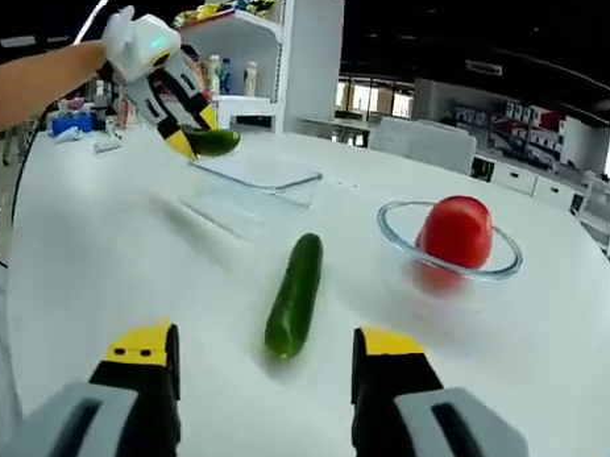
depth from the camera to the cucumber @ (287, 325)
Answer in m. Approximately 0.169 m
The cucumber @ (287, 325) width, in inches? Approximately 1.1 in
